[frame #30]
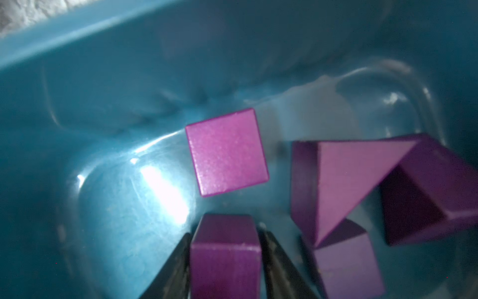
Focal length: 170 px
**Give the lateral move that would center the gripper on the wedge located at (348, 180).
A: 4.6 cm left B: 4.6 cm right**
B

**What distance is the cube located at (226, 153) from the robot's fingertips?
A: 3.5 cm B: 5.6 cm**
B

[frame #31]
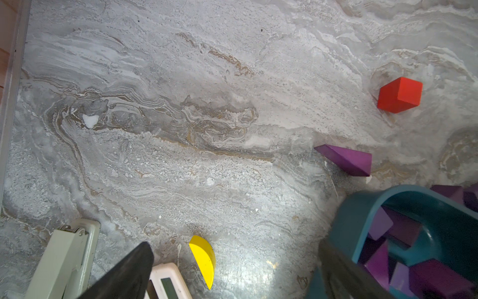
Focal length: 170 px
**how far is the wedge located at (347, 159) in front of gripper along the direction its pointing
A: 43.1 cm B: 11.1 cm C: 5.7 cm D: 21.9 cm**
B

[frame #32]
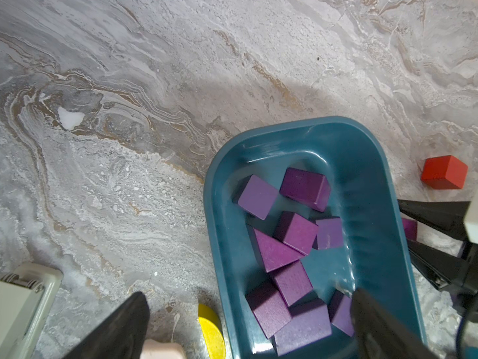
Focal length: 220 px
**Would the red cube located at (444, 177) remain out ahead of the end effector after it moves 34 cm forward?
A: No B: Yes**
A

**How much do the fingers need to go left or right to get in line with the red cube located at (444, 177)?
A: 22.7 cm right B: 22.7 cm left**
A

